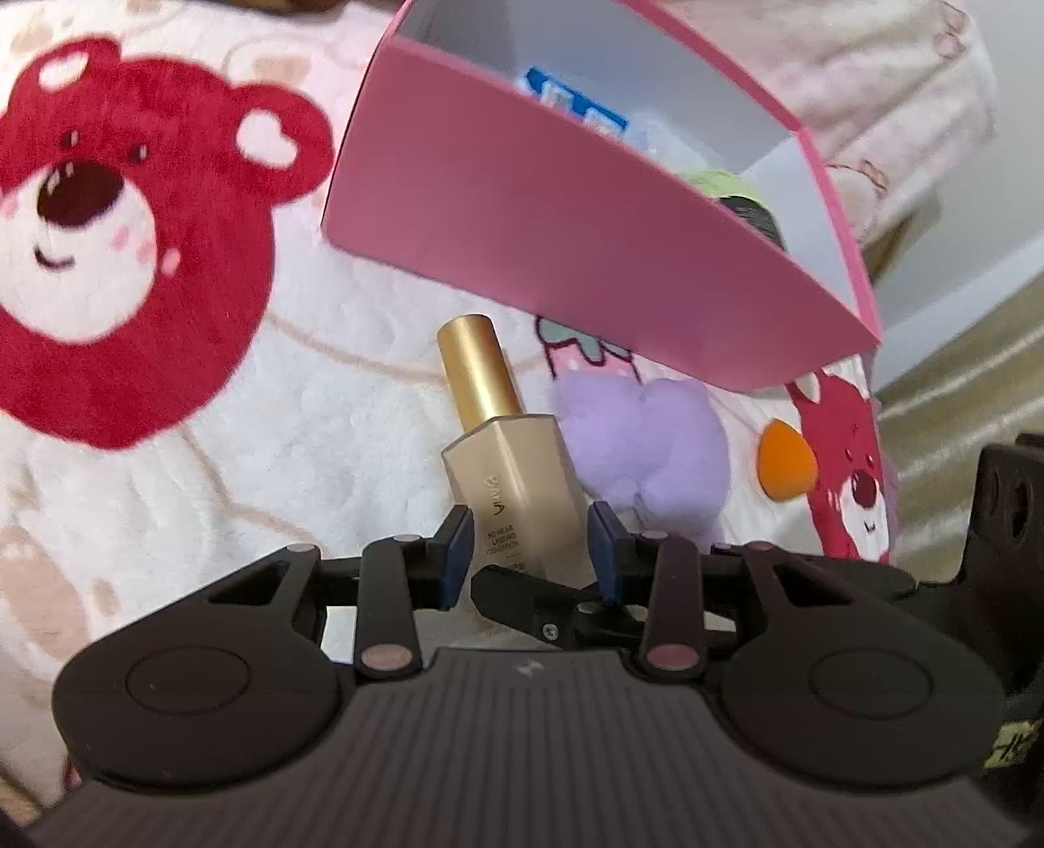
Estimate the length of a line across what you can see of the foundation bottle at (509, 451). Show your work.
Real size ≈ 4.5 cm
Edges: (445, 470), (561, 437)
Apparent size = √((561 − 445)² + (470 − 437)²) = 121 px
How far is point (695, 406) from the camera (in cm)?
23.0
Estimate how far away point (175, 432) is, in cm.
14.1
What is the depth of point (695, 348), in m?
0.258
